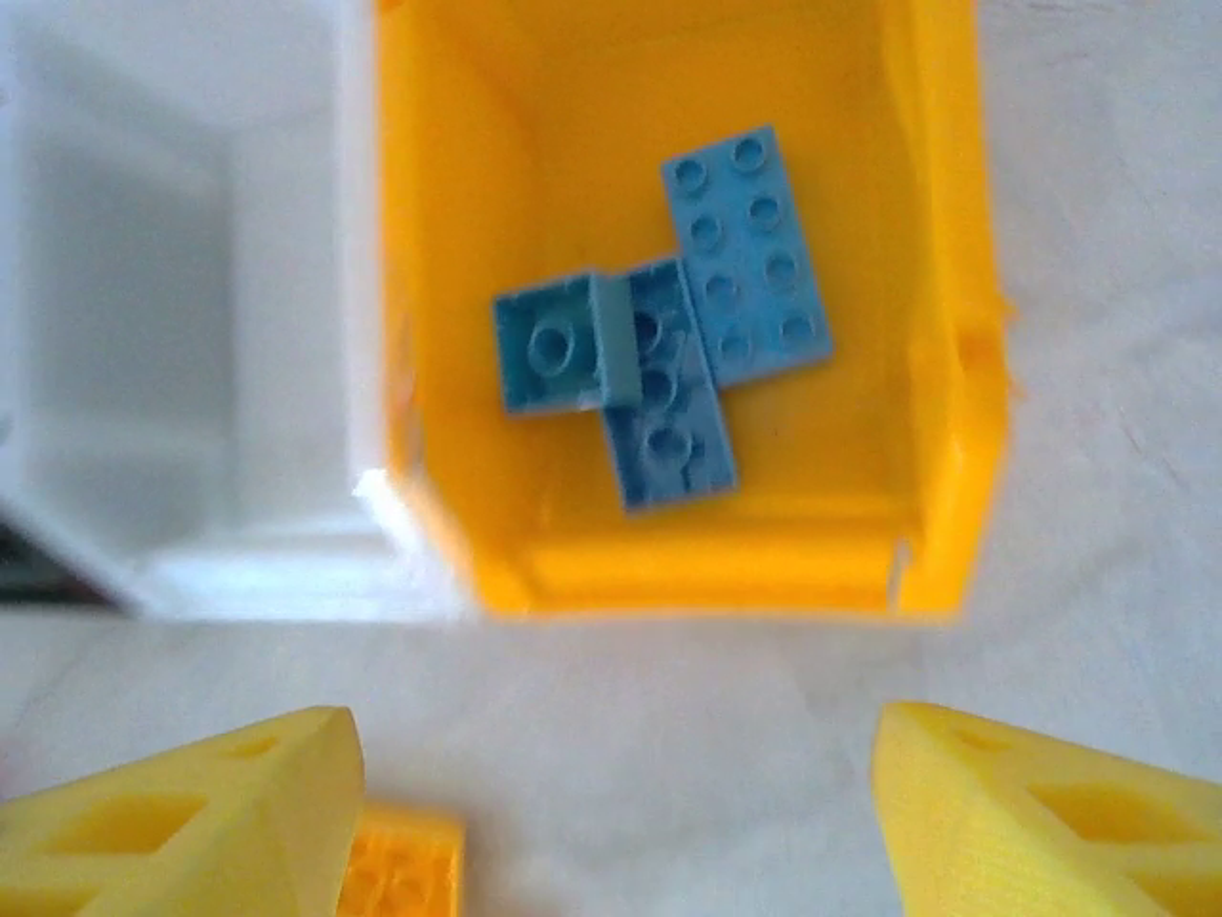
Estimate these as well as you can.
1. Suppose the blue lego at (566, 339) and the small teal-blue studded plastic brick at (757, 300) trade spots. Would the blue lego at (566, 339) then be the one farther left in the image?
no
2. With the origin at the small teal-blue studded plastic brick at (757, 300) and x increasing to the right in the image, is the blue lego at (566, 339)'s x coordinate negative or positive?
negative
